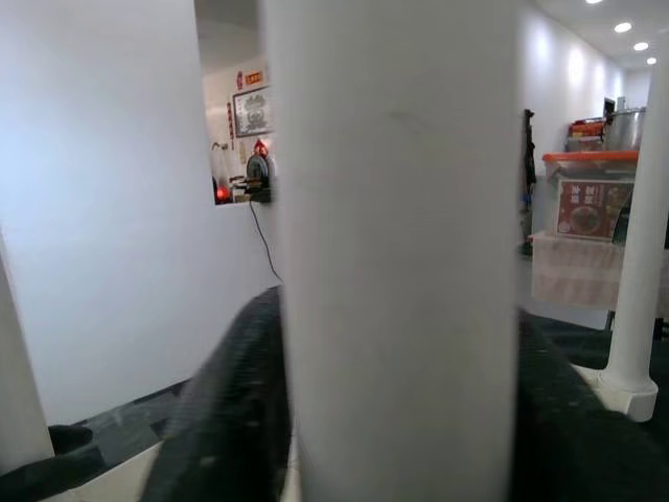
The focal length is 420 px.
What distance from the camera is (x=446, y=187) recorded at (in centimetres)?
6.9

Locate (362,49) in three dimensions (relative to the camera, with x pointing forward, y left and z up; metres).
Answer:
(0.066, -0.005, 0.031)

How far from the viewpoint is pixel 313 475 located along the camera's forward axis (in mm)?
64

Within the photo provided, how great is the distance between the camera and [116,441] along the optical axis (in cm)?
47.5

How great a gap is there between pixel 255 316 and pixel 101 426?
0.544m

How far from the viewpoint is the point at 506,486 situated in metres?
0.063

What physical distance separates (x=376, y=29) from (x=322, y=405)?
0.058 m

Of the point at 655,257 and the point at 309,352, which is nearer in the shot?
the point at 309,352

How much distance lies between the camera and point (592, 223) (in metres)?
1.347

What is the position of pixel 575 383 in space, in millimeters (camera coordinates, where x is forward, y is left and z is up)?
(68, -39, -22)

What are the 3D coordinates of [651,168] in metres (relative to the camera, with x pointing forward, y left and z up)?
(0.395, -0.297, 0.073)

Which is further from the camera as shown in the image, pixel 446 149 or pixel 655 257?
pixel 655 257

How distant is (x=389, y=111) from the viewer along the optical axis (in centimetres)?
6.7

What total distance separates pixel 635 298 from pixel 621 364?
0.077 metres

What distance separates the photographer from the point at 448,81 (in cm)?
6.8

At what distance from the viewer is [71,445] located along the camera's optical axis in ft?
1.160

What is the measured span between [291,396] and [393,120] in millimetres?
46

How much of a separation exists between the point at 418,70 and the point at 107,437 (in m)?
0.553

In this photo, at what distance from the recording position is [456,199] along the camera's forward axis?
0.070 meters
